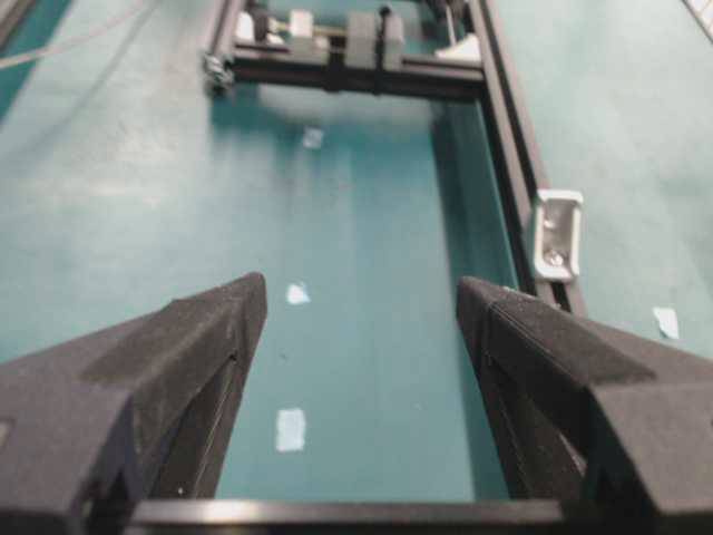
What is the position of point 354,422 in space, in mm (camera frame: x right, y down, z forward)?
(3, 65, 289)

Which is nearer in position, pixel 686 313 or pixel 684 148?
pixel 686 313

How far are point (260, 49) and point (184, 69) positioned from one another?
65 mm

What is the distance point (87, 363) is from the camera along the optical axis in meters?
0.104

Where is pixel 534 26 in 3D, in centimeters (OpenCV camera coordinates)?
(14.8, -18.6, 55.5)

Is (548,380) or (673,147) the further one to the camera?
(673,147)

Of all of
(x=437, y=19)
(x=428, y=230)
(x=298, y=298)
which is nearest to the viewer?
(x=298, y=298)

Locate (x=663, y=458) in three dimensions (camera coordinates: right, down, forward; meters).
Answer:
(0.040, 0.025, 0.088)

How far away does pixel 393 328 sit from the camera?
326 mm

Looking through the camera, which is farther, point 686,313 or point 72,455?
point 686,313

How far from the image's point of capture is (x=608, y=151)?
17.51 inches

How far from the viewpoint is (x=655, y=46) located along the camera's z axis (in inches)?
21.75

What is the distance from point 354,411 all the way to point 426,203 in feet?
0.465

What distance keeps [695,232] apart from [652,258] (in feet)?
0.132

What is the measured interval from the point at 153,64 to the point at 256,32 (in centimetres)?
8.2

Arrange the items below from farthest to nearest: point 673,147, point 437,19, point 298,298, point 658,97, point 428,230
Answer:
1. point 437,19
2. point 658,97
3. point 673,147
4. point 428,230
5. point 298,298

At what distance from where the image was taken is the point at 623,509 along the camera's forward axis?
0.277 feet

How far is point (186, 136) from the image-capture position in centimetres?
41.1

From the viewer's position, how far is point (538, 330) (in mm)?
118

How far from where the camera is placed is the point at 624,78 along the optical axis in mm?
512

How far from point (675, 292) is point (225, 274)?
227mm

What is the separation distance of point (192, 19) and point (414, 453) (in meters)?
0.365

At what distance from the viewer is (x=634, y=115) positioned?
47.7 cm
